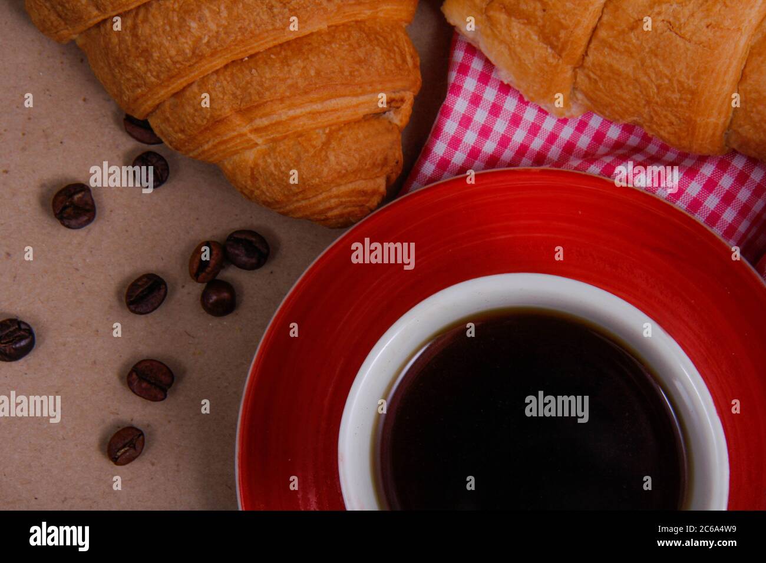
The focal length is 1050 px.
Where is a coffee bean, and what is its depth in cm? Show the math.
Location: (150, 380)
Edge pixels: (128, 374), (171, 384)
Span in the image = √((171 − 128)² + (384 − 374)²) = 44 px
True span ≈ 1.1 cm
Depth = focal length × true span / span in the image = 1050 × 1.1 / 44 = 26.2 cm
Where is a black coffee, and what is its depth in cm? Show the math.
Location: (529, 421)
Edge pixels: (382, 417), (681, 430)
Span in the image = √((681 − 382)² + (430 − 417)²) = 299 px
True span ≈ 6.5 cm
Depth = focal length × true span / span in the image = 1050 × 6.5 / 299 = 22.8 cm
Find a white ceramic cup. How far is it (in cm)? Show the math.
Location: (543, 298)
Edge pixels: (362, 368), (705, 387)
Span in the image = √((705 − 362)² + (387 − 368)²) = 344 px
True span ≈ 6.8 cm
Depth = focal length × true span / span in the image = 1050 × 6.8 / 344 = 20.8 cm
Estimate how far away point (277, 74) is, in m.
0.221
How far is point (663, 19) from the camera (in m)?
0.217
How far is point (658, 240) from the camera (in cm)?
22.1
